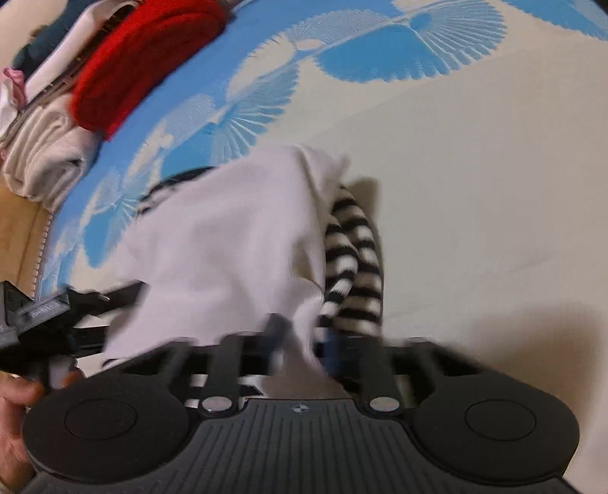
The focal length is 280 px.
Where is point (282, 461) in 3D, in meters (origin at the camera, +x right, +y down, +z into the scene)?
(-0.004, 0.037, 0.041)

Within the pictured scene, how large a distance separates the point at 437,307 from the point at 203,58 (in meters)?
0.789

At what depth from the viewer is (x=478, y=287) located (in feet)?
0.498

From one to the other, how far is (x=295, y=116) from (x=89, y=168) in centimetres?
97.6

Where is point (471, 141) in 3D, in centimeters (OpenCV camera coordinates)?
(13.4, -9.1, 18.1)

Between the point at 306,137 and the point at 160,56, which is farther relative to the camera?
the point at 160,56

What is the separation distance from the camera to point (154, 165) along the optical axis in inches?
17.60

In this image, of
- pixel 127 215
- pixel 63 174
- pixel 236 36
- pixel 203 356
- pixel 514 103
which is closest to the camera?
pixel 203 356

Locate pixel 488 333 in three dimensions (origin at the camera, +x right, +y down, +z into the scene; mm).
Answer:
(112, 46, 140)

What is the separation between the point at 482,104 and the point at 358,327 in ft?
0.706

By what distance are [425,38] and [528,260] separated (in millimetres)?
283

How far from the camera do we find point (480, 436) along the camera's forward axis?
0.041 m

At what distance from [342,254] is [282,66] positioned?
0.348 m

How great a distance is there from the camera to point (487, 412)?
0.155ft

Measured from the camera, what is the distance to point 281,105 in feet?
1.029

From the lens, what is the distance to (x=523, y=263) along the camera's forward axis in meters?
0.140

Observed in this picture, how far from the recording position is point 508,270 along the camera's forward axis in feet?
0.473

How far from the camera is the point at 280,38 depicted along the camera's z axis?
1.335 ft

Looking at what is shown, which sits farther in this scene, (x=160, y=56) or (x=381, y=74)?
(x=160, y=56)

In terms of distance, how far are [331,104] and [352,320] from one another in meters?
0.226

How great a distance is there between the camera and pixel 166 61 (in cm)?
64.0

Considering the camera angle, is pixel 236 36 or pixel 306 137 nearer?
pixel 306 137

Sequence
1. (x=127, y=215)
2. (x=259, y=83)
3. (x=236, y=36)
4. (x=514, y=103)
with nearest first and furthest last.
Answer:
(x=514, y=103)
(x=259, y=83)
(x=127, y=215)
(x=236, y=36)
